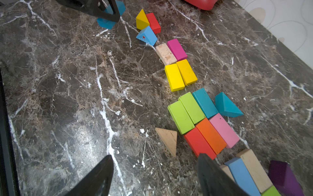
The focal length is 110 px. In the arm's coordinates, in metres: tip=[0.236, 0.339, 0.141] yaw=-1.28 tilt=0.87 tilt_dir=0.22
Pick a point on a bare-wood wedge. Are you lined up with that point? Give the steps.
Bare-wood wedge: at (168, 140)
Going straight down, the gripper lands at: (151, 152)
Error right in the picture ≈ 0.029 m
Error up in the picture ≈ 0.020 m
Picture right, in the arm's axes = (cos(yaw), sin(yaw)) = (cos(-1.28), sin(-1.28)) = (0.287, -0.958)
Picture up, in the arm's axes = (-sin(yaw), cos(yaw)) = (0.958, 0.287)
Move = error right × picture right + error up × picture up = 0.029 × (0.287, -0.958) + 0.020 × (0.958, 0.287) = (0.027, -0.022) m
Target = tip + move = (0.236, 0.339) + (0.027, -0.022) = (0.263, 0.317) m
Distance to move = √(0.027² + (-0.022)²) = 0.035 m
Lined up (within 0.02 m)? 0.035 ≥ 0.02, so no
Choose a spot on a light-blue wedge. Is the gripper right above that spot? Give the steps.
Light-blue wedge: at (146, 36)
Going straight down, the gripper lands at: (151, 152)
Error right in the picture ≈ -0.018 m
Error up in the picture ≈ 0.257 m
Picture right, in the arm's axes = (cos(yaw), sin(yaw)) = (cos(-1.28), sin(-1.28)) = (0.287, -0.958)
Picture up, in the arm's axes = (-sin(yaw), cos(yaw)) = (0.958, 0.287)
Move = error right × picture right + error up × picture up = -0.018 × (0.287, -0.958) + 0.257 × (0.958, 0.287) = (0.241, 0.091) m
Target = tip + move = (0.236, 0.339) + (0.241, 0.091) = (0.477, 0.430) m
Distance to move = √(0.241² + 0.091²) = 0.258 m
Lined up (within 0.02 m)? 0.258 ≥ 0.02, so no
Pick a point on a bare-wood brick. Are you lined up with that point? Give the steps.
Bare-wood brick: at (166, 54)
Going straight down, the gripper lands at: (151, 152)
Error right in the picture ≈ 0.031 m
Error up in the picture ≈ 0.210 m
Picture right, in the arm's axes = (cos(yaw), sin(yaw)) = (cos(-1.28), sin(-1.28)) = (0.287, -0.958)
Picture up, in the arm's axes = (-sin(yaw), cos(yaw)) = (0.958, 0.287)
Move = error right × picture right + error up × picture up = 0.031 × (0.287, -0.958) + 0.210 × (0.958, 0.287) = (0.210, 0.031) m
Target = tip + move = (0.236, 0.339) + (0.210, 0.031) = (0.446, 0.370) m
Distance to move = √(0.210² + 0.031²) = 0.212 m
Lined up (within 0.02 m)? 0.212 ≥ 0.02, so no
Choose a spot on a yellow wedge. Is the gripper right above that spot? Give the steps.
Yellow wedge: at (141, 20)
Going straight down, the gripper lands at: (151, 152)
Error right in the picture ≈ -0.034 m
Error up in the picture ≈ 0.296 m
Picture right, in the arm's axes = (cos(yaw), sin(yaw)) = (cos(-1.28), sin(-1.28)) = (0.287, -0.958)
Picture up, in the arm's axes = (-sin(yaw), cos(yaw)) = (0.958, 0.287)
Move = error right × picture right + error up × picture up = -0.034 × (0.287, -0.958) + 0.296 × (0.958, 0.287) = (0.274, 0.118) m
Target = tip + move = (0.236, 0.339) + (0.274, 0.118) = (0.510, 0.457) m
Distance to move = √(0.274² + 0.118²) = 0.298 m
Lined up (within 0.02 m)? 0.298 ≥ 0.02, so no
